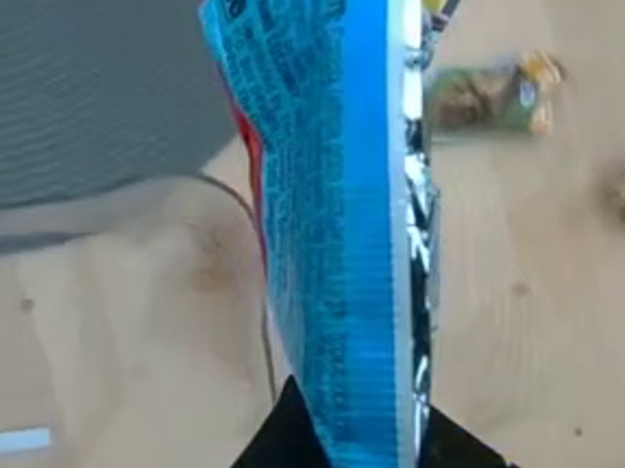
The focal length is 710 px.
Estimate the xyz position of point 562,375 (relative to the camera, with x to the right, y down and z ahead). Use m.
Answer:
(0.119, 0.068, 0.336)

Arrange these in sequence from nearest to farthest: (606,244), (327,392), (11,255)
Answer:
1. (327,392)
2. (11,255)
3. (606,244)

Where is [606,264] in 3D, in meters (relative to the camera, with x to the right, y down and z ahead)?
(0.139, 0.015, 0.341)

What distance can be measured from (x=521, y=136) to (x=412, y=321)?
0.286 m

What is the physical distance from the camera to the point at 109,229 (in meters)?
0.313

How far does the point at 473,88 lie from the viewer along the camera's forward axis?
0.329 metres

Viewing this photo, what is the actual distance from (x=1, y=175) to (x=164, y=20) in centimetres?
10.0

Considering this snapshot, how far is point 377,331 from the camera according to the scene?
71 millimetres

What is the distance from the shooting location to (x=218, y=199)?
1.049ft

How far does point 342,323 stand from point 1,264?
0.275 m

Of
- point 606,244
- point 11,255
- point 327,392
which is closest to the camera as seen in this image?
point 327,392

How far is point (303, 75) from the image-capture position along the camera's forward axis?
0.253 ft

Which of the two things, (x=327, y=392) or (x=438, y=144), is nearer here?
(x=327, y=392)

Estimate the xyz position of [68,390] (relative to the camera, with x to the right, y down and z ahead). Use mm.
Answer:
(-111, 71, 309)

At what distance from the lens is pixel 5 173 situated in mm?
307

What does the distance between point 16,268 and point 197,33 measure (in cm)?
13.3

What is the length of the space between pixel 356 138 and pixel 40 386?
27.9cm

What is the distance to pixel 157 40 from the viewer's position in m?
0.317

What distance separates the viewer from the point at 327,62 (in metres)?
0.074

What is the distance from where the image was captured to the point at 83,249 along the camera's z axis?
311mm

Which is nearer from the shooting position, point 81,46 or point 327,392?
point 327,392

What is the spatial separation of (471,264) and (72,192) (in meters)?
0.185
